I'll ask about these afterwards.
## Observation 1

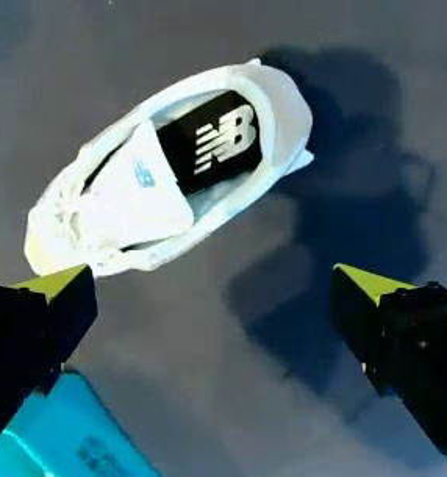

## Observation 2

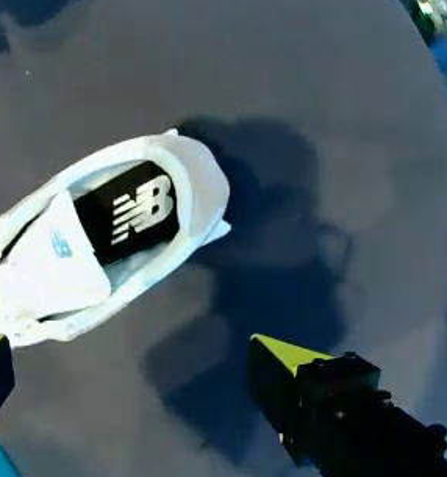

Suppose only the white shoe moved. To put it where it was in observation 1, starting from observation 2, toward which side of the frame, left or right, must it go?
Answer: right
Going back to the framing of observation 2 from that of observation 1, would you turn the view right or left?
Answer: right
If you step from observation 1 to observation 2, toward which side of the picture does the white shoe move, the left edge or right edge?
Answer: left edge
